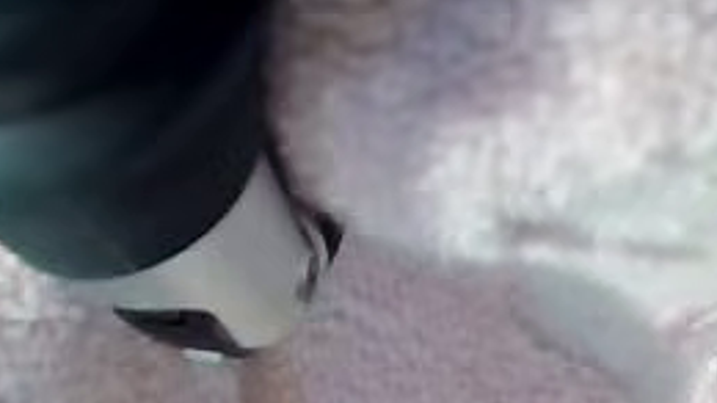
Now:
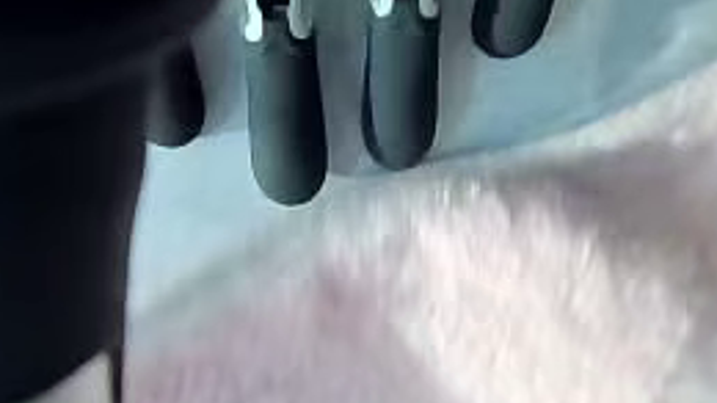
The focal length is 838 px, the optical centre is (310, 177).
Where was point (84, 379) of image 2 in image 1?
on the gripper
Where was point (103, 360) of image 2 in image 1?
on the gripper
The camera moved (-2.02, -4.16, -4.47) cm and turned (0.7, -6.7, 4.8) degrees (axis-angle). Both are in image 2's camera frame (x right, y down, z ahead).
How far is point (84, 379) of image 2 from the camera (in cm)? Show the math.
Same point in image 1: it moves with the camera, so can't triangulate
Estimated depth ≈ 6.1 cm
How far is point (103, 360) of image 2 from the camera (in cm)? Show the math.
Same point in image 1: it moves with the camera, so can't triangulate
Estimated depth ≈ 6.3 cm
